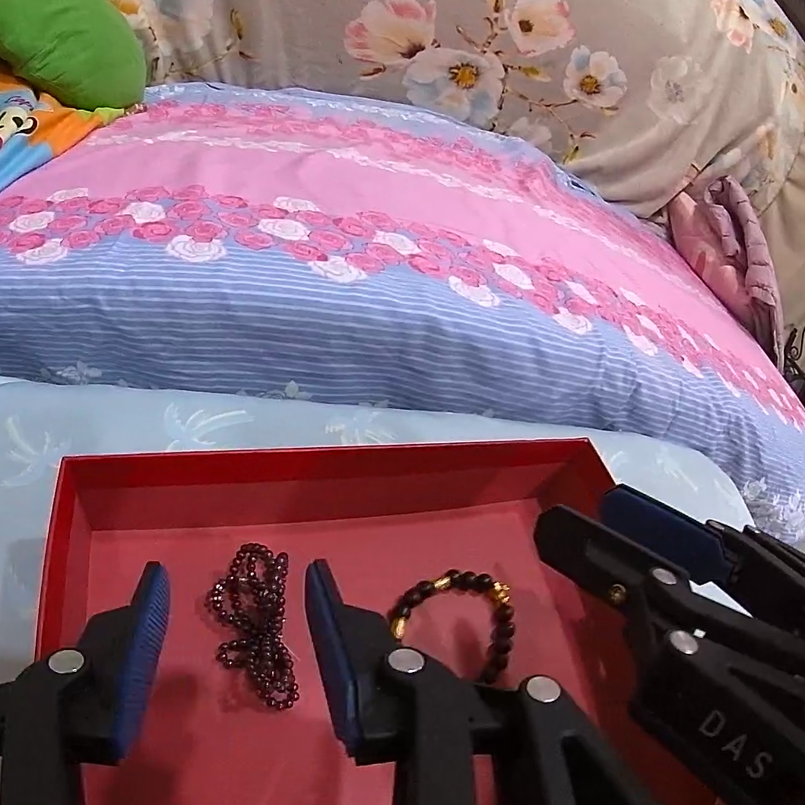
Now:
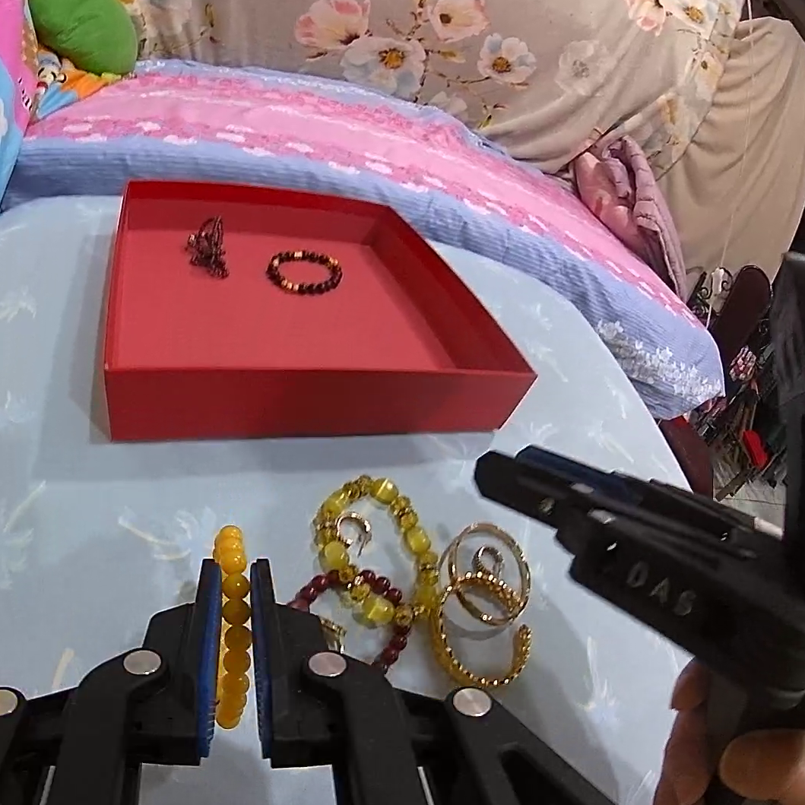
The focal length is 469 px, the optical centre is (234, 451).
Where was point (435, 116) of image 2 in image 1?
[523, 151]
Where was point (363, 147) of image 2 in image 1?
[476, 226]
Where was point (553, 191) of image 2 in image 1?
[654, 244]
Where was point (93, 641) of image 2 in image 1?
out of view
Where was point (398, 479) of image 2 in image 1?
out of view
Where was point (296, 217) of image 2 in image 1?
[430, 487]
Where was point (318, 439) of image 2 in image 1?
out of view
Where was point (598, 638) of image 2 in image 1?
out of view
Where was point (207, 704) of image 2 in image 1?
on the gripper
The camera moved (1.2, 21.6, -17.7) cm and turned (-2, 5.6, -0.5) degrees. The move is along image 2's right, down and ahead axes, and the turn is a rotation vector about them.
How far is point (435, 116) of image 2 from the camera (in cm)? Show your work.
Match in image 1: (523, 151)
Lens distortion: too large to triangulate
Depth by eye ≈ 84.4 cm
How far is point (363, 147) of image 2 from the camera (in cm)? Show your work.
Match in image 1: (476, 226)
Lens distortion: too large to triangulate
Depth by eye ≈ 57.1 cm
